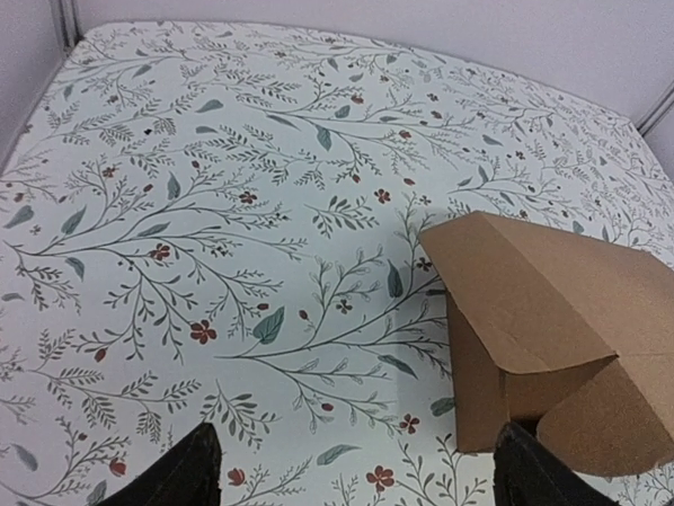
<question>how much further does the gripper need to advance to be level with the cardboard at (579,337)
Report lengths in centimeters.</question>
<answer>About 7.9 centimeters.</answer>
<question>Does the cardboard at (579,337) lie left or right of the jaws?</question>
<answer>Right.</answer>
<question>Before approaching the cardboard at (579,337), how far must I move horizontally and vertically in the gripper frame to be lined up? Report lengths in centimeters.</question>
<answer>Right 11.7 centimeters, down 2.9 centimeters.</answer>
